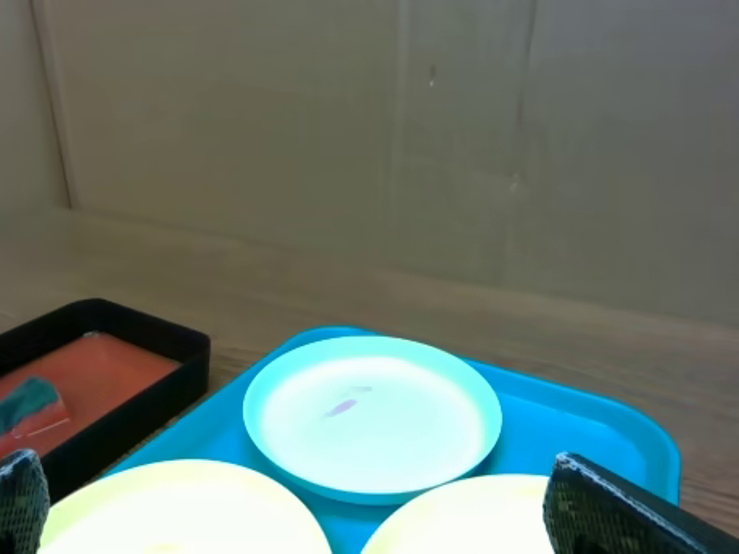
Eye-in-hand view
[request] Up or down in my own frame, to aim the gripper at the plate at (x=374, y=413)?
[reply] down
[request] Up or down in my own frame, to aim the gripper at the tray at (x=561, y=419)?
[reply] down
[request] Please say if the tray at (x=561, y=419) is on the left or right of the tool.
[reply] right
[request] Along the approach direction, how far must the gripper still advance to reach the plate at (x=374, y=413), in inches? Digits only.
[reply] 10.0
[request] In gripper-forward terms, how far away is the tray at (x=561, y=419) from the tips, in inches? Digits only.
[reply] 9.4
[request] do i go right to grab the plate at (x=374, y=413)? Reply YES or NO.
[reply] YES
